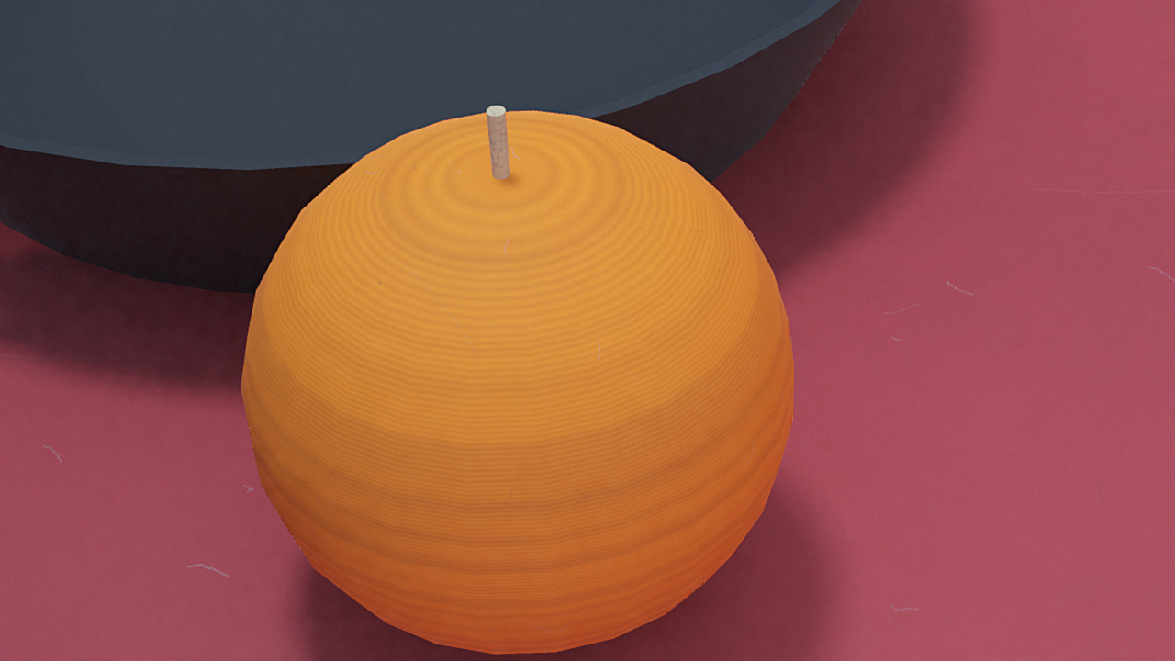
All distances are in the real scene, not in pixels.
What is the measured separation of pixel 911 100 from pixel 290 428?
186 millimetres

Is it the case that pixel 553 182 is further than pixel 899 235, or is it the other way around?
pixel 899 235

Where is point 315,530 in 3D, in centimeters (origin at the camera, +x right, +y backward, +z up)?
(-3.7, -29.4, -2.7)

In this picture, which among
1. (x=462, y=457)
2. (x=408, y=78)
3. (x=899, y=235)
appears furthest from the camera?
(x=408, y=78)

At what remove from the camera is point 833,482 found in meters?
0.348

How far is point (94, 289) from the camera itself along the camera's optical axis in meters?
0.396

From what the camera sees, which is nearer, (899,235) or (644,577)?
(644,577)

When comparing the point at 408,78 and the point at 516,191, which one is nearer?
the point at 516,191

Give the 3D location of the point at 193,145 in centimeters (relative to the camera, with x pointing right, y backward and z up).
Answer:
(-7.7, -42.4, 3.6)

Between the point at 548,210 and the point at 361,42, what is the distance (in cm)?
17.5

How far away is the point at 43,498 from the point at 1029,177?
0.624ft

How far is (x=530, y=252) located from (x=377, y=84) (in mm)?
165

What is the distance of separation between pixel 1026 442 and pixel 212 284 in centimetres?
14.7

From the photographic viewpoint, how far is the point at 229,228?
1.203 feet

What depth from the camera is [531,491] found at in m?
0.277

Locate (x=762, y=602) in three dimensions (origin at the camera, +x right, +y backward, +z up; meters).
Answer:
(0.027, -0.328, -0.041)

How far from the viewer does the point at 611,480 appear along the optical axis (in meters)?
0.279

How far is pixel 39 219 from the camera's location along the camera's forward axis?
38.8 centimetres

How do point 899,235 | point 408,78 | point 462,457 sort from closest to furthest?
point 462,457
point 899,235
point 408,78

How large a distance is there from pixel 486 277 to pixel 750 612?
0.257ft

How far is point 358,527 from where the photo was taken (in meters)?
0.286

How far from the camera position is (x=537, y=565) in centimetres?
28.3

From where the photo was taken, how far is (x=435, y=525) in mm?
281
